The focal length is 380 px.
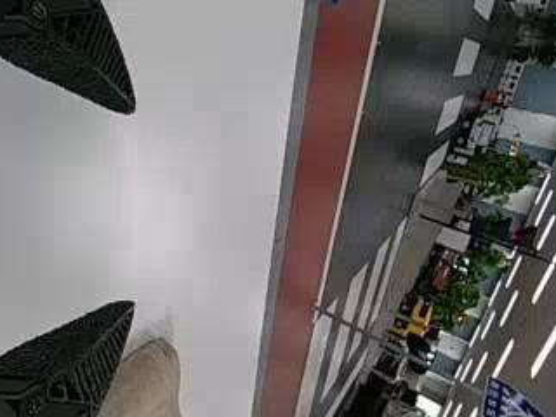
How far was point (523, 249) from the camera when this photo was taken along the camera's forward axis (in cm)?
578.0

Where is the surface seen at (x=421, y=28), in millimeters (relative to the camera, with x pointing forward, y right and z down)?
(3663, 1416, -1778)

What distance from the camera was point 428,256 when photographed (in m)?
11.84

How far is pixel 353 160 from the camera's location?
3266mm

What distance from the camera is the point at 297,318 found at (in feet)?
11.19

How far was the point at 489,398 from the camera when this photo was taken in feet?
9.21

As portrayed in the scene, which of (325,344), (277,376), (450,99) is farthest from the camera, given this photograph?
(450,99)

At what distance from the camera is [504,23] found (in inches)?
360.57

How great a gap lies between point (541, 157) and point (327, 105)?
14.39m

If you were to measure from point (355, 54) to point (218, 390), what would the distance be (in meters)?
2.48

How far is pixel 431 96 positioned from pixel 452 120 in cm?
279.9

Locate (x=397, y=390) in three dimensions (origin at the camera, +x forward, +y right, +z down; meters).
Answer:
(9.375, 2.993, 4.564)

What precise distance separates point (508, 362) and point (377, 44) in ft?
27.17

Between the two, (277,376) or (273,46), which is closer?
(273,46)

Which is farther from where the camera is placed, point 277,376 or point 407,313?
point 407,313

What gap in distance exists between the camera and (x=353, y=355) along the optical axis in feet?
21.98

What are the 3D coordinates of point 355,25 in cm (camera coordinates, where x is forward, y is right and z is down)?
(240.9, 50.0, -118.6)

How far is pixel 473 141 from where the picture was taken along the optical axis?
8533 mm

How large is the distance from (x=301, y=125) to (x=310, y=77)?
28.1cm

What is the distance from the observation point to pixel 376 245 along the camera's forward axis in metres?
5.25

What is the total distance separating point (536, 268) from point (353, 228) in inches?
300.01

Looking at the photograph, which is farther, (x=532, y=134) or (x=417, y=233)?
(x=532, y=134)

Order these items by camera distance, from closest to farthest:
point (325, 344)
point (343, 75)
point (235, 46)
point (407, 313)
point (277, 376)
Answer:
point (235, 46), point (343, 75), point (277, 376), point (325, 344), point (407, 313)
